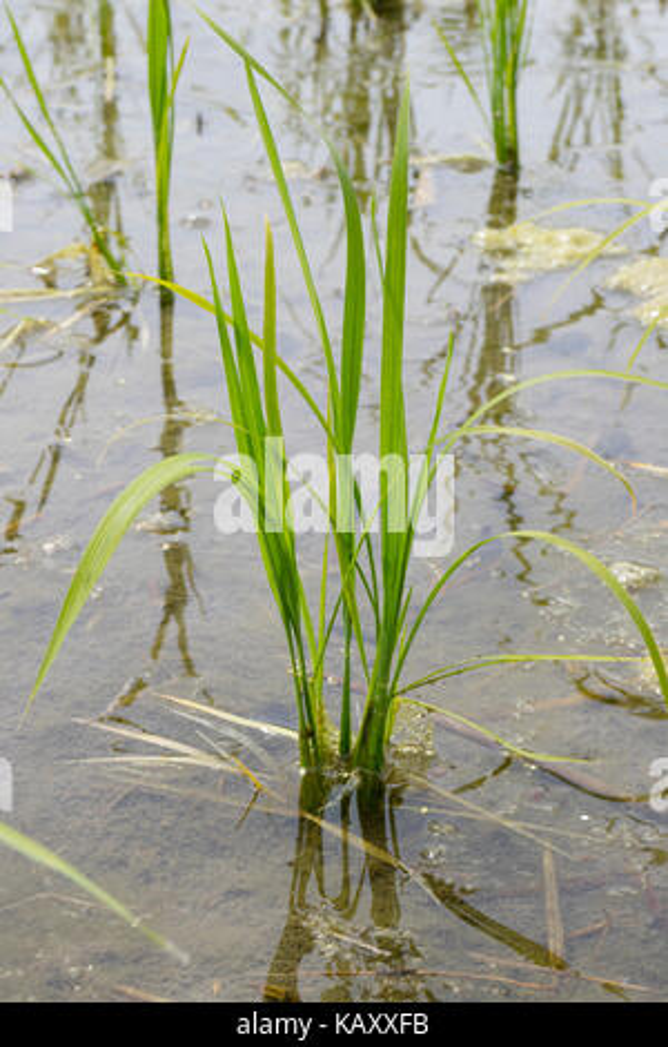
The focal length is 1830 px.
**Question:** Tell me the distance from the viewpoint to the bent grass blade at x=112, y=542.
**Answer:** 0.865 metres

